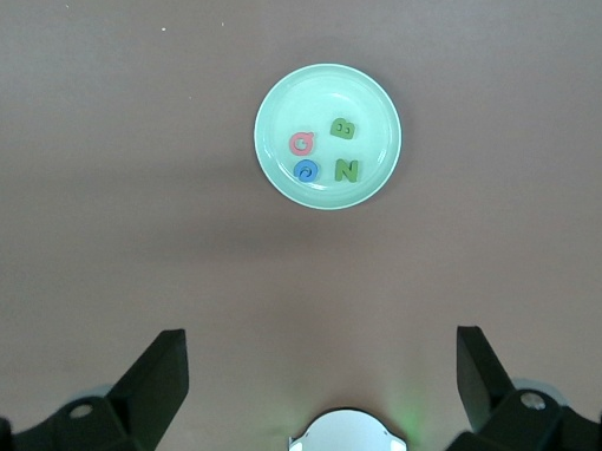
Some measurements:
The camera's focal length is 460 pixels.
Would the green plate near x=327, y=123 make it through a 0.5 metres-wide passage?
Yes.

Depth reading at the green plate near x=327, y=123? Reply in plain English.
Roughly 0.633 metres.

